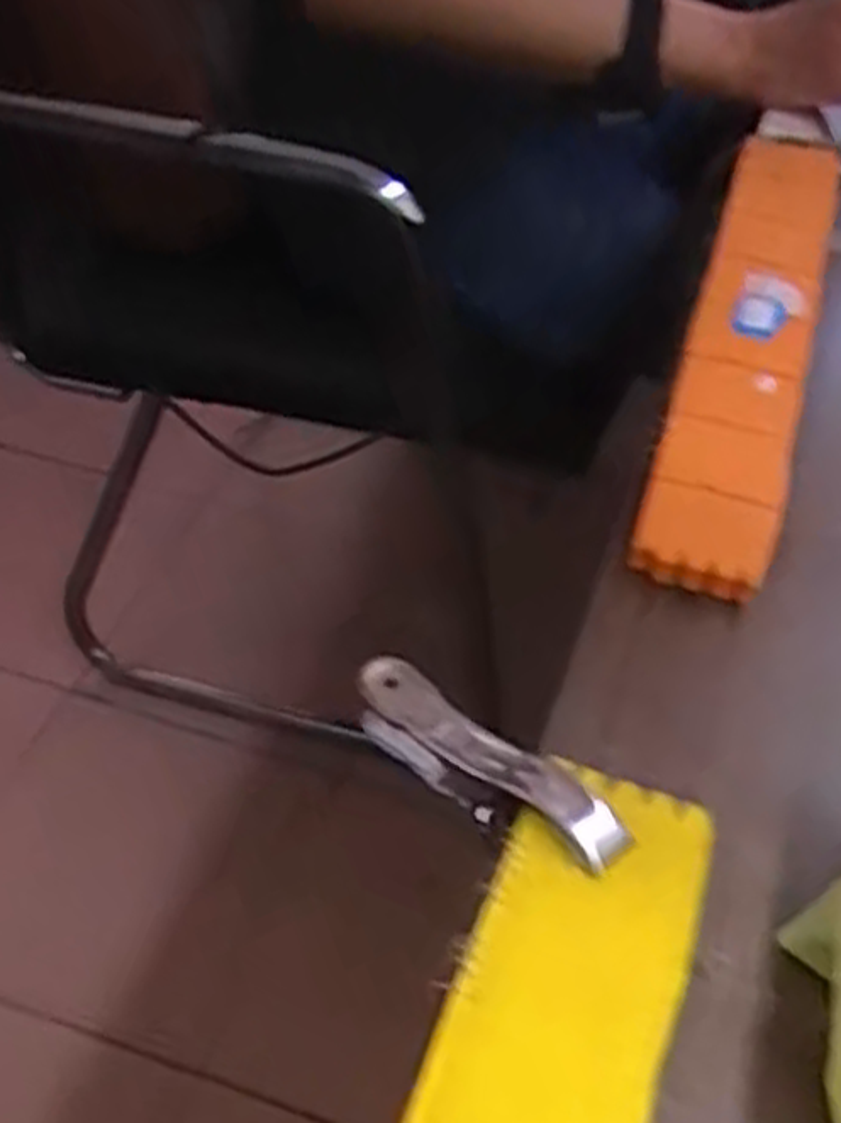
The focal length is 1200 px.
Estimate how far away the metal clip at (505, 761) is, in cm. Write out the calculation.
Opposite edges: (364, 665), (621, 853)
Real size ≈ 10.7 cm
Size in pixels = √((621 - 364)² + (853 - 665)²) = 318 px
Depth = focal length × real size / size in pixels = 1200 × 10.7 / 318 = 40.4 cm
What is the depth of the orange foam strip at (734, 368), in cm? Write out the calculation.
Opposite edges: (813, 145), (690, 591)
Real size ≈ 21.7 cm
Size in pixels = √((813 - 690)² + (591 - 145)²) = 463 px
Depth = focal length × real size / size in pixels = 1200 × 21.7 / 463 = 56.2 cm
